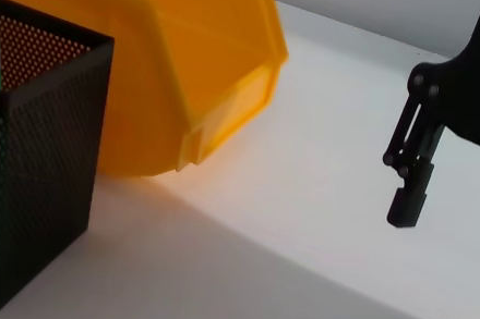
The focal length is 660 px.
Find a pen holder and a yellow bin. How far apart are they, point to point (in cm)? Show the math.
Pen holder: at (43, 121), depth ~ 26.9 cm
Yellow bin: at (183, 1), depth ~ 47.4 cm
Gap in the image plane ~ 7.7 cm
Depth gap = 47.4 - 26.9 = 20.5 cm
Total distance = sqrt(gap in the image plane**2 + depth gap**2) = sqrt(7.7**2 + 20.5**2) = 21.9 cm
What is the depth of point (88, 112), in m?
0.303
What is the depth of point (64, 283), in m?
0.313
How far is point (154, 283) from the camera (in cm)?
32.7
